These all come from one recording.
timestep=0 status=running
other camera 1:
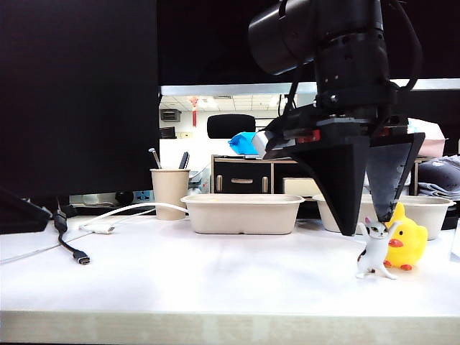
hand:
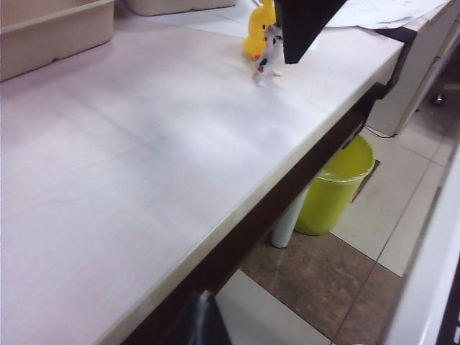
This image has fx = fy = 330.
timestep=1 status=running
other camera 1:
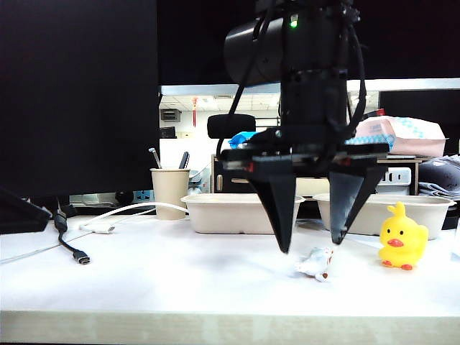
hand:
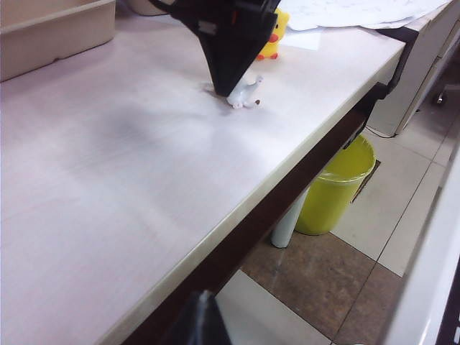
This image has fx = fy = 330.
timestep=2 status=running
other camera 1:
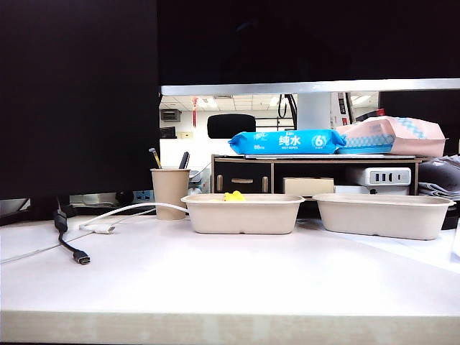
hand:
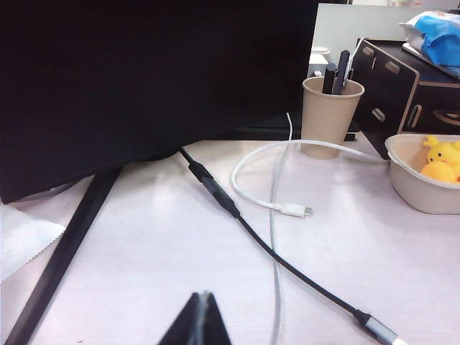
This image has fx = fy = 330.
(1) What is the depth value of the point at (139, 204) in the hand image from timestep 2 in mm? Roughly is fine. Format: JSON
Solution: {"result_mm": 350}
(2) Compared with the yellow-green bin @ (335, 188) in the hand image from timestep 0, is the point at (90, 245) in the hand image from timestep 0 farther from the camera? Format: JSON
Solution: {"result": false}
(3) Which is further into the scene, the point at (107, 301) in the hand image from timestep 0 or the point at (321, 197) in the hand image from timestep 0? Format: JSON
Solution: {"result": "point at (321, 197) in the hand image from timestep 0"}
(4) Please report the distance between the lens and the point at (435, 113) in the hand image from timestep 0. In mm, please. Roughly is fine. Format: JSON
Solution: {"result_mm": 1565}
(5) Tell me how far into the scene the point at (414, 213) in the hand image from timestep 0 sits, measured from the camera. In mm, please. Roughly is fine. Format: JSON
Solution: {"result_mm": 1151}
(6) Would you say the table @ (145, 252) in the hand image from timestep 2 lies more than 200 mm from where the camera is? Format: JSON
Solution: {"result": true}
